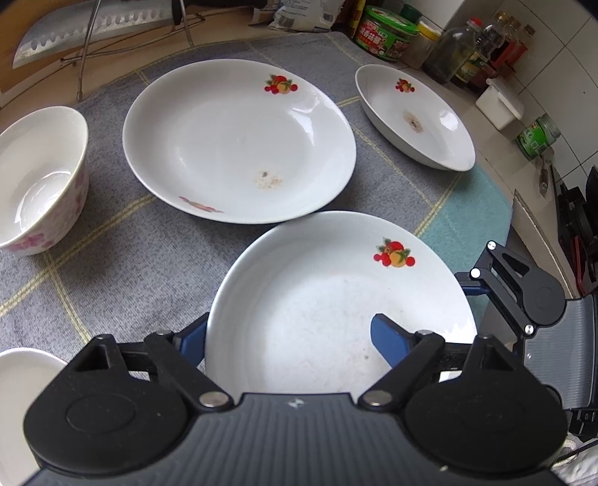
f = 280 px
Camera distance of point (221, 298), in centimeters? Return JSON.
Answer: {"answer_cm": 13.4}
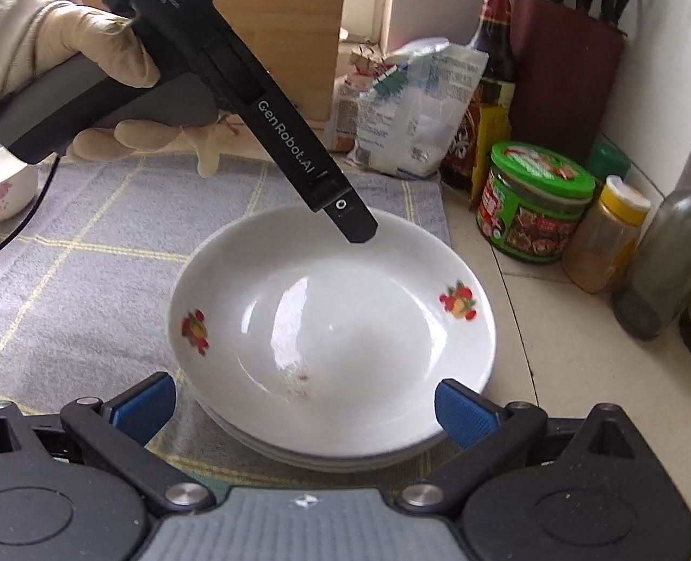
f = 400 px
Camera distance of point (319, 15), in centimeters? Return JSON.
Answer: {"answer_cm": 34.9}
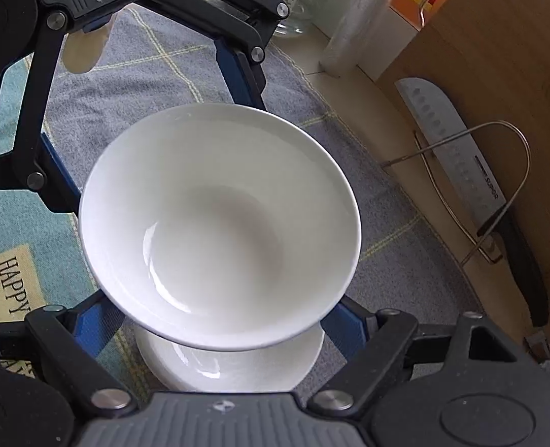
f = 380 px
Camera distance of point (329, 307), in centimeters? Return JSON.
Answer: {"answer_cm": 12.5}
